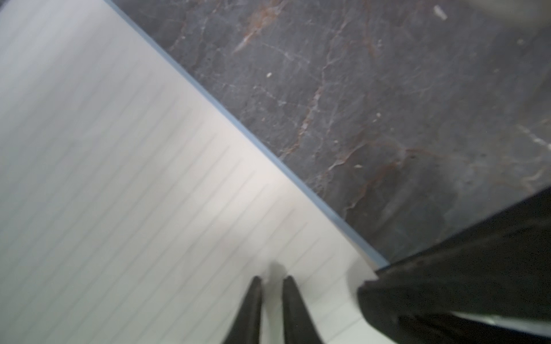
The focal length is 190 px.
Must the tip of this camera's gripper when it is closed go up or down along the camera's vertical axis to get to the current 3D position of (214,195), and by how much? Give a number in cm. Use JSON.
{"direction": "up", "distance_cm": 4.0}

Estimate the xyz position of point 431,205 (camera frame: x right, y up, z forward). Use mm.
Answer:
(83, -16, 101)

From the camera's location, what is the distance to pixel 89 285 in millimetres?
100

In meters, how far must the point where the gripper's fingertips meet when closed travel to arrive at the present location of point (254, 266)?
0.01

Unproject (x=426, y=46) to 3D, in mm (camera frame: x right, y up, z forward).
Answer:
(82, 64, 104)

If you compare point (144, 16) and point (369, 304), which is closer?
point (369, 304)

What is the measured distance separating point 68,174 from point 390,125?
17.2 cm

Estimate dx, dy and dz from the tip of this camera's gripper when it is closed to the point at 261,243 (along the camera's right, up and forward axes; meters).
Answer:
(-0.006, 0.016, 0.005)

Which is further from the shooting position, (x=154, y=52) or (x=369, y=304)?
(x=154, y=52)

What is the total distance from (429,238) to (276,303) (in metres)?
0.09

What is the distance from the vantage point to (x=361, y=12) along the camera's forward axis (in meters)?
0.10

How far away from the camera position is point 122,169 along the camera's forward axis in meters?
0.10

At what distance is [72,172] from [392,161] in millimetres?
169

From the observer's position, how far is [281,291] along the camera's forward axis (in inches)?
3.90

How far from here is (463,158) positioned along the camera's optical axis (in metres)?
0.10

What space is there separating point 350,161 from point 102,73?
0.459 ft

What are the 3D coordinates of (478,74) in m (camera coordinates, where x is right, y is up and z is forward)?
(0.110, 0.050, 0.103)

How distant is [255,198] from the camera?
10.1 centimetres

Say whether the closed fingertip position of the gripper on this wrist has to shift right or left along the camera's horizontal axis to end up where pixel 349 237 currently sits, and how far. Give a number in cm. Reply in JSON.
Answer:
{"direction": "right", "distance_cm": 4.0}

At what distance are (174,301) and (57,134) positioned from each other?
104 mm

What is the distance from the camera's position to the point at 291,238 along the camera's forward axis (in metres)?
0.10

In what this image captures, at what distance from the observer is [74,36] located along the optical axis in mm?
104

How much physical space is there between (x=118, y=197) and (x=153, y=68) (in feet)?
0.22

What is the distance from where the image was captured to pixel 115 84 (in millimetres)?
103
